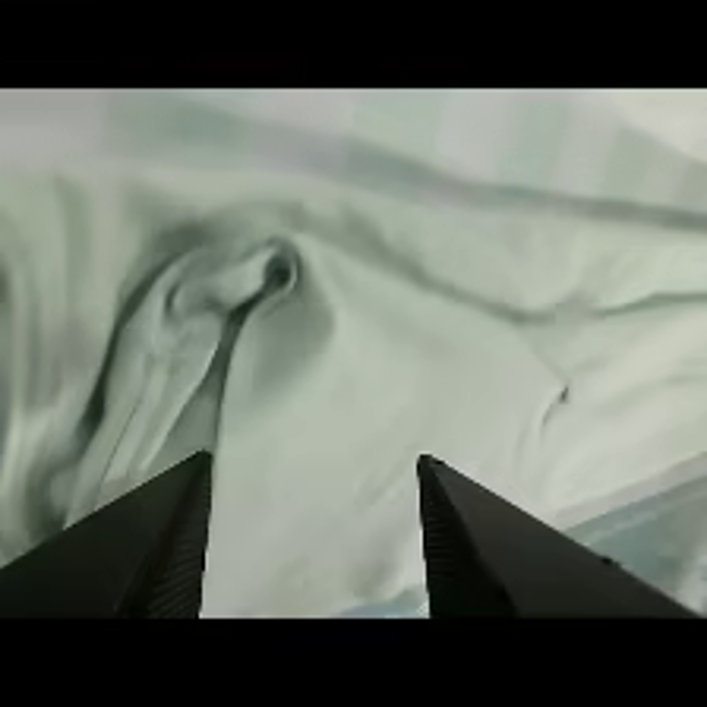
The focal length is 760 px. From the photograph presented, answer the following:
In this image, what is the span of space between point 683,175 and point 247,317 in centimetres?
27.5

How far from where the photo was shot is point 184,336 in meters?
0.23

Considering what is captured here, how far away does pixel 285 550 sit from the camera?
0.30 meters

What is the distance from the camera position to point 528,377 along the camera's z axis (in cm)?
37.1

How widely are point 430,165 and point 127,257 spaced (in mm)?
117

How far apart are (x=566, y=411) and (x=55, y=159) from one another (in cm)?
31.0

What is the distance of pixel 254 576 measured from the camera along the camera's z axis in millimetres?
298

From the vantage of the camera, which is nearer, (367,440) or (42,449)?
(42,449)

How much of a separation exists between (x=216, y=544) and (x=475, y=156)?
0.17 metres

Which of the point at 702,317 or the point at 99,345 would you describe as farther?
the point at 702,317

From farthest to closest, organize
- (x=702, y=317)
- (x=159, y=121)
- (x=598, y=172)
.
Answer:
1. (x=702, y=317)
2. (x=598, y=172)
3. (x=159, y=121)

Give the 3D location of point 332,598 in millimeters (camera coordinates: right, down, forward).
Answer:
(2, 104, 339)

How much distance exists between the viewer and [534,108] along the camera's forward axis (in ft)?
0.97

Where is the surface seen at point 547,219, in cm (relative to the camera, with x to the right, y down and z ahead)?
(9.4, -6.3, 32.8)

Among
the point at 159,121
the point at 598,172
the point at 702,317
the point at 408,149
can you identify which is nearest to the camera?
the point at 159,121

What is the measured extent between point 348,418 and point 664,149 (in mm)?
216

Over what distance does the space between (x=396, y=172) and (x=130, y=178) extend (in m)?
0.10

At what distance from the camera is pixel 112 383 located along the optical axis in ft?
0.72

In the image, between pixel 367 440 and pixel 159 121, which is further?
pixel 367 440

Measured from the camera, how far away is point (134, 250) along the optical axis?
0.21 m

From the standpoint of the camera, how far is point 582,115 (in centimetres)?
31.6

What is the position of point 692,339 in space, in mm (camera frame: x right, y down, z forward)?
(233, -17, 486)

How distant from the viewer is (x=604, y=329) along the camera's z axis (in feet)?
1.32
